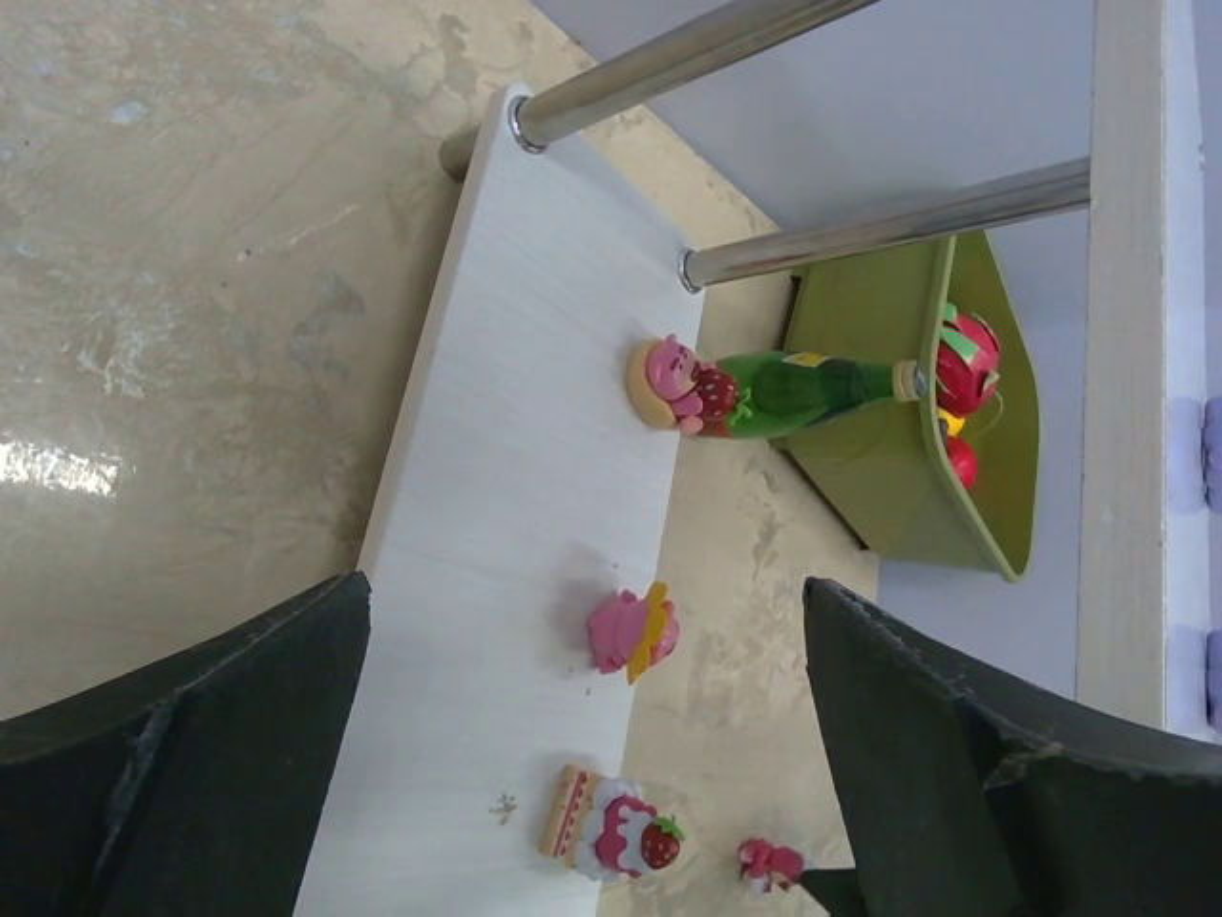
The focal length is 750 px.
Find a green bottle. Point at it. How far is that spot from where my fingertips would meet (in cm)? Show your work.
Where the fingertips would meet: pixel (582, 587), depth ≈ 14.8 cm
Green bottle: pixel (787, 392), depth ≈ 55.6 cm
Forward = object depth − fingertip depth = 55.6 − 14.8 = 40.8 cm
Right of the fingertips ≈ 13.1 cm
Down from the fingertips ≈ -7.8 cm
Distance = √(forward² + right² + down²) = √(40.8² + 13.1² + (-7.8)²) = 43.6 cm
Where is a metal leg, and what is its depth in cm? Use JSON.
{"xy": [739, 29], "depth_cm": 31.6}
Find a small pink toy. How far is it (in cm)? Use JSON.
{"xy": [634, 631], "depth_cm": 40.3}
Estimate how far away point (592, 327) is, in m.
0.439
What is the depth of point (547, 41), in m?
0.505
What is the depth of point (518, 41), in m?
0.485
